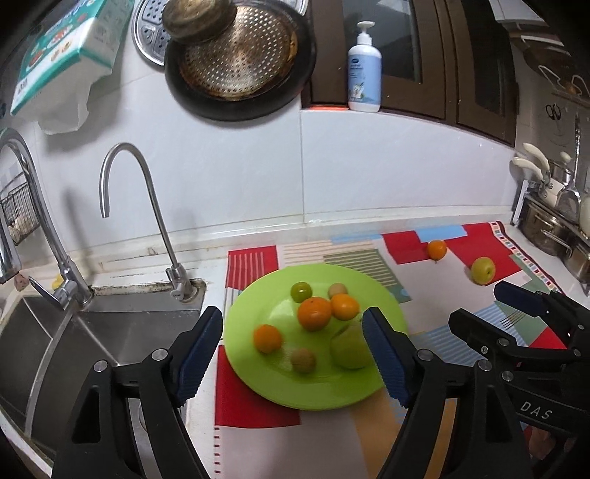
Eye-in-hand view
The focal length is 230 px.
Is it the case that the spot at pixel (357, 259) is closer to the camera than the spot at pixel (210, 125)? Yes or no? No.
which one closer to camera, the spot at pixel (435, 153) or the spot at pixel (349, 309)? spot at pixel (349, 309)
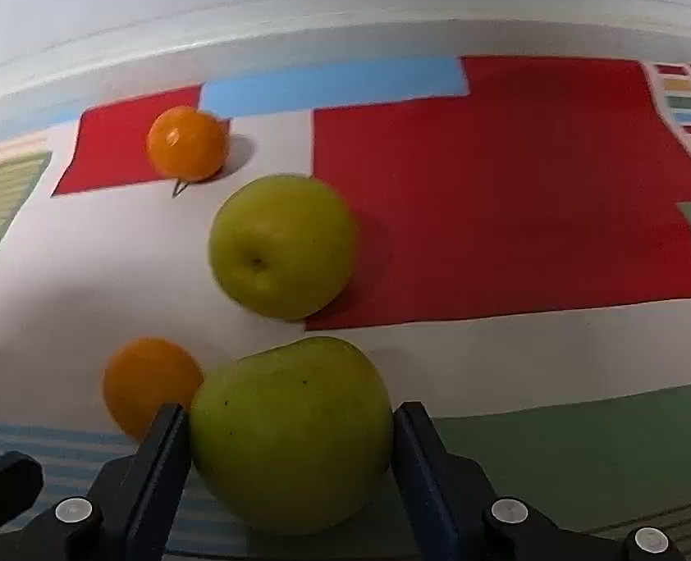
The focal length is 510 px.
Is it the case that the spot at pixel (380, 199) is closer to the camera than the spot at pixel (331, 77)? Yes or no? Yes.
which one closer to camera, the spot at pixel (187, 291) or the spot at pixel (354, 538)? spot at pixel (354, 538)
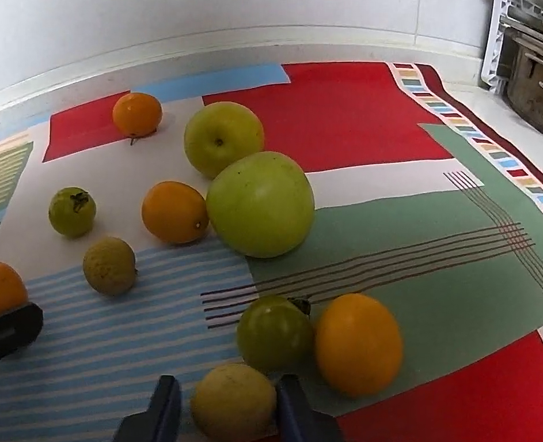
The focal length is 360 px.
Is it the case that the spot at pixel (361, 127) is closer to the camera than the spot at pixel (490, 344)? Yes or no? No.
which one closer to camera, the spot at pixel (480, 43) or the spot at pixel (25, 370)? spot at pixel (25, 370)
